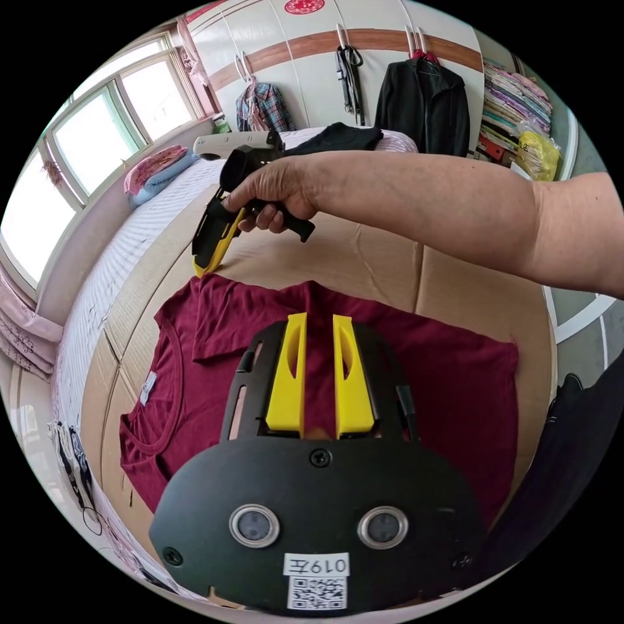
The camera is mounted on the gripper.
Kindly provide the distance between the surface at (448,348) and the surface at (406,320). 73mm.
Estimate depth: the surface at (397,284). 274mm.
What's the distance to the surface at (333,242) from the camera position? 339mm.
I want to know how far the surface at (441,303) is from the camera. 245mm.
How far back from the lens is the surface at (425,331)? 227mm.
